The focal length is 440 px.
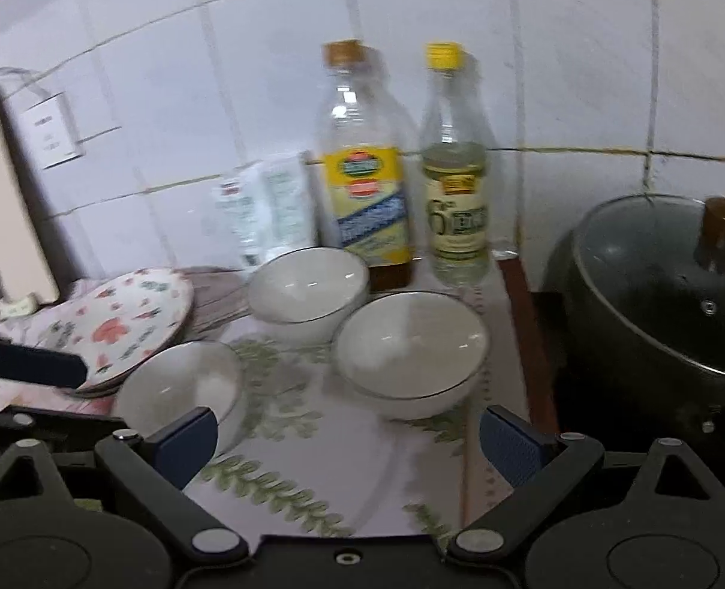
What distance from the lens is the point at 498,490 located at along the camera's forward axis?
0.29 metres

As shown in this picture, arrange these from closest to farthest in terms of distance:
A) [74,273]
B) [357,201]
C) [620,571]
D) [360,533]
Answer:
[620,571] < [360,533] < [357,201] < [74,273]

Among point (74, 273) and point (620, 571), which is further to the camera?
point (74, 273)

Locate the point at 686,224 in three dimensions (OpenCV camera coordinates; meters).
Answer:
(0.281, -0.063, 0.309)

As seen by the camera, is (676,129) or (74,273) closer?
(676,129)

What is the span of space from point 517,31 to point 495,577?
0.45 m

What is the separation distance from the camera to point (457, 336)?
36.0cm

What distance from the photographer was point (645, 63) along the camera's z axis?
34.7 cm

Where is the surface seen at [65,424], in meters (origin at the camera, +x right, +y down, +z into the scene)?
(-0.110, 0.047, 0.134)

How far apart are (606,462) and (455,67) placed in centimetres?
36.3

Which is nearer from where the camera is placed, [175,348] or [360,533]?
[360,533]

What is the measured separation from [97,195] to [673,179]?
0.74 meters

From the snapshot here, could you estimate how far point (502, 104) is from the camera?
409mm

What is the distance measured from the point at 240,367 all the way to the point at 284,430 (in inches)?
2.56

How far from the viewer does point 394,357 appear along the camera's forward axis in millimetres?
382

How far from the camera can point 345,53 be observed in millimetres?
360

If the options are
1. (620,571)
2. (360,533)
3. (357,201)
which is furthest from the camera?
(357,201)

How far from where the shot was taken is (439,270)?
0.47 m

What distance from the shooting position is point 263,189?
0.47 m

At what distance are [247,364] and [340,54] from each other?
309mm

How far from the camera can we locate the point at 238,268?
0.58 metres

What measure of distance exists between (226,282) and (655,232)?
0.49 meters

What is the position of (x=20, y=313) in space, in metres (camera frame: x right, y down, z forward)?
(-0.561, 0.026, 0.576)
